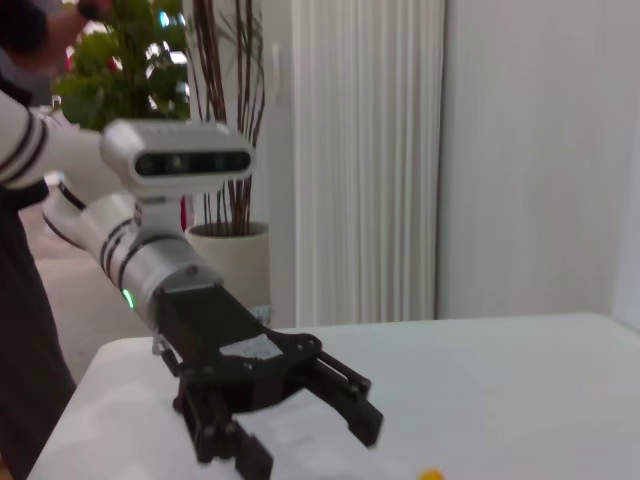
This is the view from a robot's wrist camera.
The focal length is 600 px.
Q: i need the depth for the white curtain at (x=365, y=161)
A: 160.7 cm
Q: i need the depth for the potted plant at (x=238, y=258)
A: 211.3 cm
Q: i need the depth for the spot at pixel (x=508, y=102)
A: 120.1 cm
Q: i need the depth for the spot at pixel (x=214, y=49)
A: 195.9 cm
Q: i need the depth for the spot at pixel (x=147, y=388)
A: 55.3 cm
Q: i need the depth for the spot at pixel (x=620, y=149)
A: 86.4 cm
